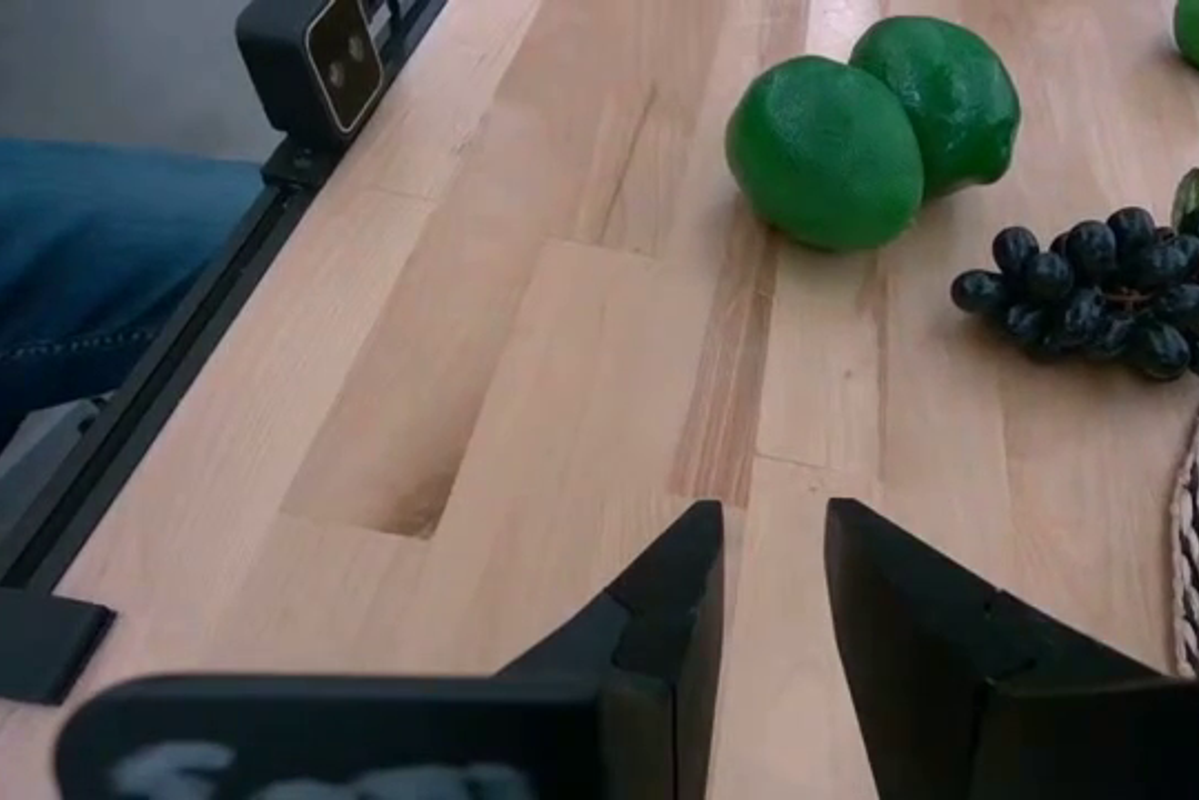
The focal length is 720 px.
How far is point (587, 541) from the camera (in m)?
0.222
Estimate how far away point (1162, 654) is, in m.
0.231
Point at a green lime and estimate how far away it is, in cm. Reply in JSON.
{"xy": [820, 143], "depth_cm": 26.1}
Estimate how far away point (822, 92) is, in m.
0.264
